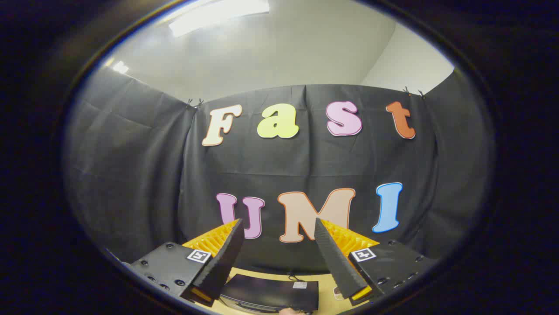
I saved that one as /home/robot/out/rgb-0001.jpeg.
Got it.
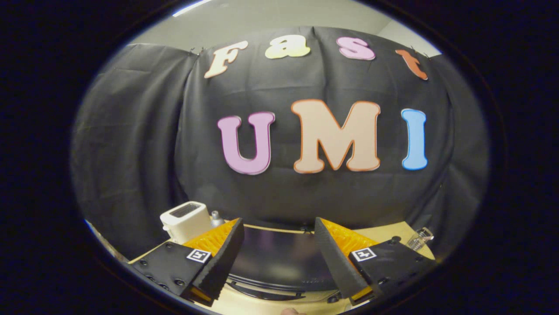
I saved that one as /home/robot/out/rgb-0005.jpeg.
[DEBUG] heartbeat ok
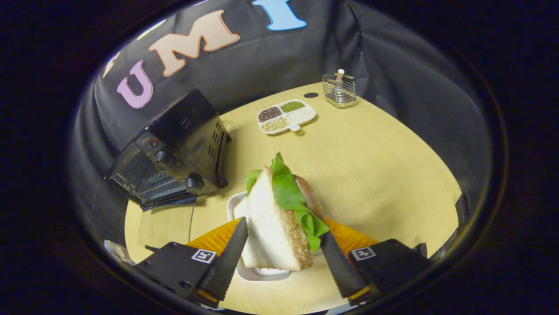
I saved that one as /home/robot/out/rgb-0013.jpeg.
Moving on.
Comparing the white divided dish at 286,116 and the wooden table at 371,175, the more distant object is the white divided dish.
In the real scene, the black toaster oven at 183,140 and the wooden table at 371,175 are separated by 31.5 cm, point to point.
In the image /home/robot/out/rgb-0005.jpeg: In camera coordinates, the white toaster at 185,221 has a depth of 37.9 cm.
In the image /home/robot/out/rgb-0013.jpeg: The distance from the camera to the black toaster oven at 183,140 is 18.7 cm.
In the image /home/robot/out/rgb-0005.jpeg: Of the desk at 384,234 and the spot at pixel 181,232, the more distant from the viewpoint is the desk at 384,234.
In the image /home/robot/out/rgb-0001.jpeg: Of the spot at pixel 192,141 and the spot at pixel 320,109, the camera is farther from the spot at pixel 192,141.
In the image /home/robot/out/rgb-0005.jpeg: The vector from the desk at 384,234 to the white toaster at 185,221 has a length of 82.6 cm.
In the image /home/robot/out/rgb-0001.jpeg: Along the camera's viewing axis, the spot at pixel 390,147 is 60.6 cm out.
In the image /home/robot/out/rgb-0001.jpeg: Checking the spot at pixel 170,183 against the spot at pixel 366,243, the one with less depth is the spot at pixel 366,243.
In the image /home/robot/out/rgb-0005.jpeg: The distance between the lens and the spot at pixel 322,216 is 59.6 cm.
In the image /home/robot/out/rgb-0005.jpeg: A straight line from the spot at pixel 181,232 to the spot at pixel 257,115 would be 59.9 cm long.
